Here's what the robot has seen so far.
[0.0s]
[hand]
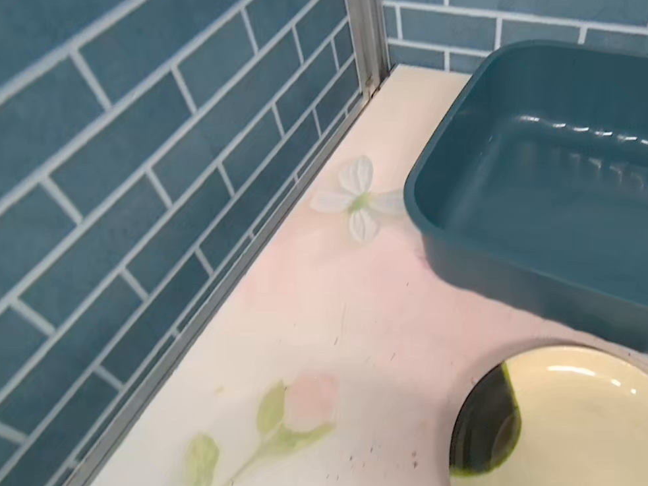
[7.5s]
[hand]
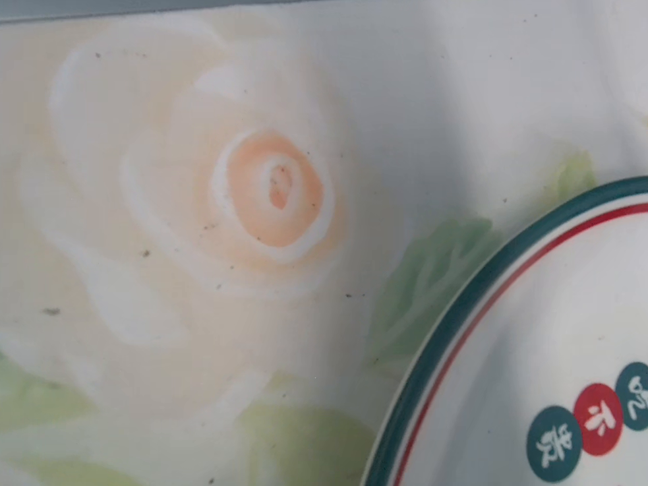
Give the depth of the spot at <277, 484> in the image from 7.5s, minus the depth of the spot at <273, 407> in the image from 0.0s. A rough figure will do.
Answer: -227 mm
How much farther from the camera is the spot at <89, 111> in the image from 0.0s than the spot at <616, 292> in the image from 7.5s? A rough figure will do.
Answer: 244 mm
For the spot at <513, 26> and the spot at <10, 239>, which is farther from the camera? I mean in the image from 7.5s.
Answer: the spot at <513, 26>
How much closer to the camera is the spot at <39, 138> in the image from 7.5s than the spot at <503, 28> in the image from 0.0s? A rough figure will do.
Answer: 416 mm
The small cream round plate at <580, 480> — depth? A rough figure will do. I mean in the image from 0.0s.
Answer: 227 mm
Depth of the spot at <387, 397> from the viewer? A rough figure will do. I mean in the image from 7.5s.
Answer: 101 mm
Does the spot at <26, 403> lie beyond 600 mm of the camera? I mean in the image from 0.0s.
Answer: no
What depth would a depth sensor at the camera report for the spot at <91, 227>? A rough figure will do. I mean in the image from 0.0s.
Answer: 368 mm
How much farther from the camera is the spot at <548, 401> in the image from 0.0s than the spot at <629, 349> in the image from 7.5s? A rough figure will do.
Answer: 147 mm
